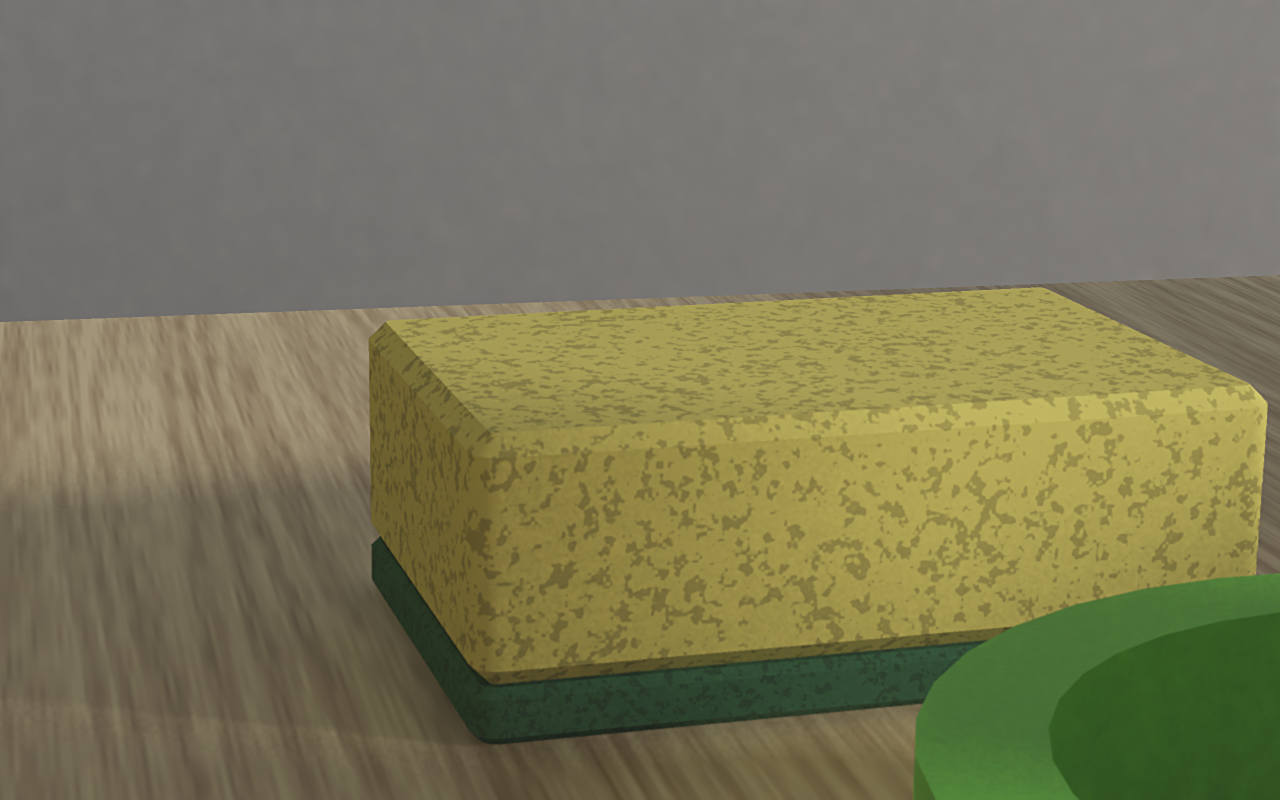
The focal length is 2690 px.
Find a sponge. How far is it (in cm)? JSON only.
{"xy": [781, 497], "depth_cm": 26.9}
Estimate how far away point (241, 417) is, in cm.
39.2
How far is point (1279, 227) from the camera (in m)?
2.947
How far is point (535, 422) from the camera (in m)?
0.265
